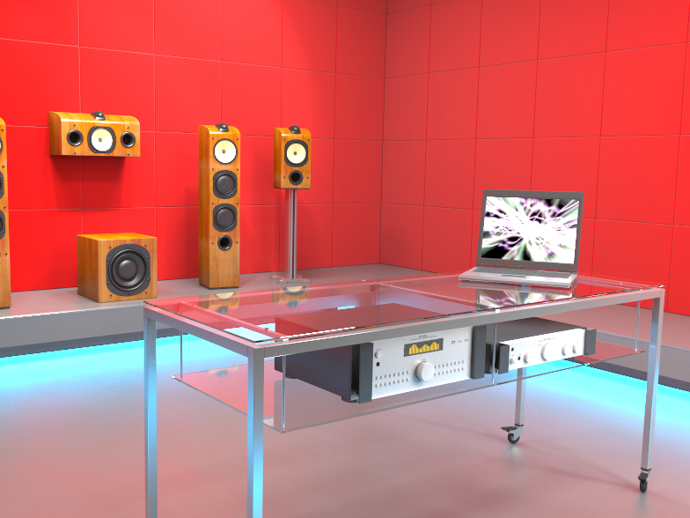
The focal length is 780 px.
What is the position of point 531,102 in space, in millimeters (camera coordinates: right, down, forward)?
(1222, -1027, 5198)

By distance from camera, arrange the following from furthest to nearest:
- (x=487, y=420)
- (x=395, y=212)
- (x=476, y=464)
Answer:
(x=395, y=212)
(x=487, y=420)
(x=476, y=464)

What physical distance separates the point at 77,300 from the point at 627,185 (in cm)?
328

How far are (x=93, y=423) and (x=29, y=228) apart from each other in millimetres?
2007

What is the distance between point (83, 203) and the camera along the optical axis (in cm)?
487

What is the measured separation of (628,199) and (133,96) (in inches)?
124

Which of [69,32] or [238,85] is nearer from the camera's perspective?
[69,32]

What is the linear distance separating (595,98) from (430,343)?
3.35 m

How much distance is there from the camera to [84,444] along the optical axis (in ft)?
9.42

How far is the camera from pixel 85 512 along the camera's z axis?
2.32 m

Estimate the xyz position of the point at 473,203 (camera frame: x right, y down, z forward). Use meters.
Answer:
(0.92, -0.40, 5.64)

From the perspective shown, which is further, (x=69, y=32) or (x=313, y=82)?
(x=313, y=82)

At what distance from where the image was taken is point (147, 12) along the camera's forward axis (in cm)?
501

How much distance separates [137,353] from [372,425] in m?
1.65

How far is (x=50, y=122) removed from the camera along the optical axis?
15.3ft

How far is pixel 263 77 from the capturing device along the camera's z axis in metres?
5.60

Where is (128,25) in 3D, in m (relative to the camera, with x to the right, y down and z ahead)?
(-1.38, -1.49, 4.94)

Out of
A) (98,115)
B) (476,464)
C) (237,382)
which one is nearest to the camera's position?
(237,382)

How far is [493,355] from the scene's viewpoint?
6.93 feet

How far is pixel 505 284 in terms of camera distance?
247 centimetres

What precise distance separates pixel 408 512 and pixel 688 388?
2.05m

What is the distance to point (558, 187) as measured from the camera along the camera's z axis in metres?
5.07

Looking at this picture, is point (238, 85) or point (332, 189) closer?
point (238, 85)
